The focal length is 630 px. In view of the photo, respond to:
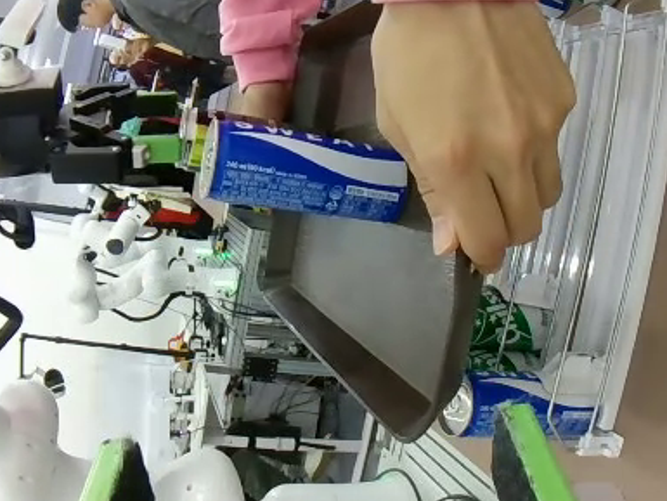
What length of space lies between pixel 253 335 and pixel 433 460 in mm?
1978

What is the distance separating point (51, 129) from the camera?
1.568 feet

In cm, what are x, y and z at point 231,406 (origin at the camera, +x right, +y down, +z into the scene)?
(-48.3, 72.8, 287.8)

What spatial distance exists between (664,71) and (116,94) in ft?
1.552

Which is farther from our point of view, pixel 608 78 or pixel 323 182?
pixel 608 78

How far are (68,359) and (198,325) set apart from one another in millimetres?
1101

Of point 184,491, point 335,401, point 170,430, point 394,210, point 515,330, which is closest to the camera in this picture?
point 394,210

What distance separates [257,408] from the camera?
3.085 meters

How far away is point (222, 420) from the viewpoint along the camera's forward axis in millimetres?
2657

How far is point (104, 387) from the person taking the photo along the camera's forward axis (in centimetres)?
349.1

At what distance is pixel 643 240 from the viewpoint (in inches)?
18.38

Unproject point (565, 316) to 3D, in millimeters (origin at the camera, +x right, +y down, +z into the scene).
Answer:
(208, 59, 540)

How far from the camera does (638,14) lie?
1.572 feet

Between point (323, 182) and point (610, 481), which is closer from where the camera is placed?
point (323, 182)

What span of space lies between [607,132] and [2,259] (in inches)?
152.22

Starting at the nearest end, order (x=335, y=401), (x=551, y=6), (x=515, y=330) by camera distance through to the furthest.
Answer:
(x=515, y=330) → (x=551, y=6) → (x=335, y=401)

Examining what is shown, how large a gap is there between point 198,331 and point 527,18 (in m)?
2.758

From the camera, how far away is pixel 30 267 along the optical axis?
365.9 centimetres

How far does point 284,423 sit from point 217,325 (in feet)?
2.074

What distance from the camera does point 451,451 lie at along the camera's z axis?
37.22 inches

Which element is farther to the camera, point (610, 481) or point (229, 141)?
point (610, 481)

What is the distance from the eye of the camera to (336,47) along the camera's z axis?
0.624m

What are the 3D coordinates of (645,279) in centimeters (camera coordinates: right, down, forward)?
(24.7, 2.3, 46.0)
